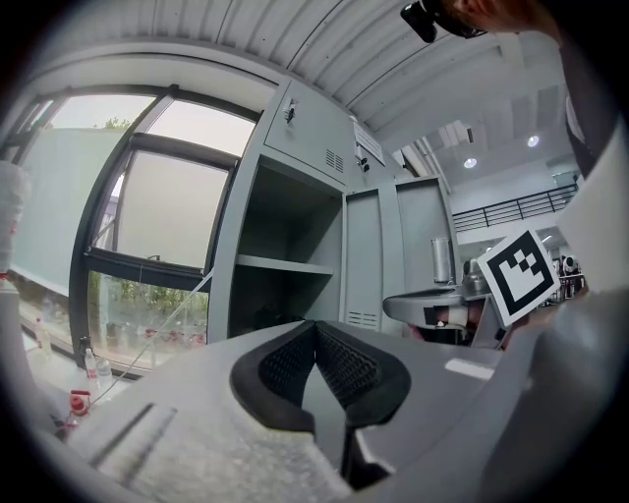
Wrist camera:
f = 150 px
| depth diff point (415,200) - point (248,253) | -31 cm. |
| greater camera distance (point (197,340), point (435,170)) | Point (435,170). |
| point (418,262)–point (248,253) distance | 61 cm. |
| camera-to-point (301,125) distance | 36 cm. |
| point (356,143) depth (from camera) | 51 cm. |
